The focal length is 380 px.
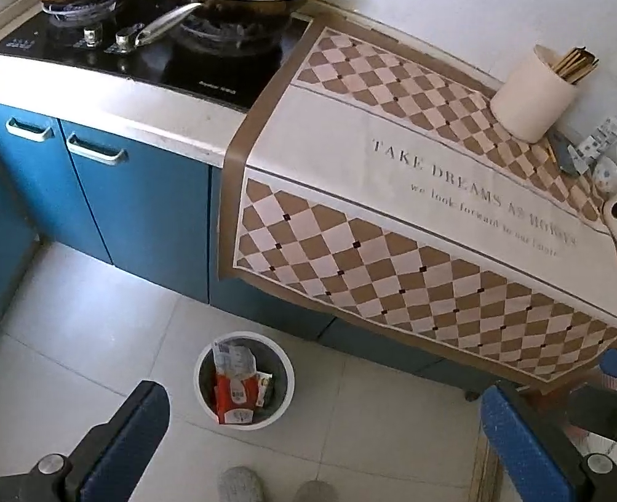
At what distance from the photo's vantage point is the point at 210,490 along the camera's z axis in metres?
0.896

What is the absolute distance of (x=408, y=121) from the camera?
2.156 feet

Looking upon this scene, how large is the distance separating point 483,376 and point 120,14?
1345 millimetres

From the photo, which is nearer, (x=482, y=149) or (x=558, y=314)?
(x=558, y=314)

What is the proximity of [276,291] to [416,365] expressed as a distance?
527 mm

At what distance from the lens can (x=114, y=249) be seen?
949 mm

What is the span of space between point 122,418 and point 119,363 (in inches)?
43.87

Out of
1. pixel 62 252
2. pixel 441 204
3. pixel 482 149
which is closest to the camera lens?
pixel 441 204

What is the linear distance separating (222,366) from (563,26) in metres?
1.132

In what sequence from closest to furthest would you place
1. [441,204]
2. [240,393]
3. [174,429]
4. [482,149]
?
[441,204] < [482,149] < [240,393] < [174,429]

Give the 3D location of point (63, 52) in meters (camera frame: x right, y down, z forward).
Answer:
(-0.496, -0.403, 0.556)

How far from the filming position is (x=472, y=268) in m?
0.558

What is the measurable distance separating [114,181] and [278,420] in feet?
2.627

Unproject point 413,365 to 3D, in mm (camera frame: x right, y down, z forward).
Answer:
(308, 335, 1039)

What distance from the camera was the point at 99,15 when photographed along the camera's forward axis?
0.615 meters

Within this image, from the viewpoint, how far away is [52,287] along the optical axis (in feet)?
3.487

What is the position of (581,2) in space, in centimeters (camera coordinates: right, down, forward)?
(59.9, -57.1, 53.2)

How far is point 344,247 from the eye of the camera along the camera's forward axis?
0.597m

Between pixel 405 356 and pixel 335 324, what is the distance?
0.229 m

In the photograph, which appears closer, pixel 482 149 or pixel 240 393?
pixel 482 149

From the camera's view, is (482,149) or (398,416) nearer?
(482,149)

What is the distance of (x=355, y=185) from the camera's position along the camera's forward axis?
21.15 inches

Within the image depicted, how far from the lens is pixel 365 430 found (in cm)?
108.5
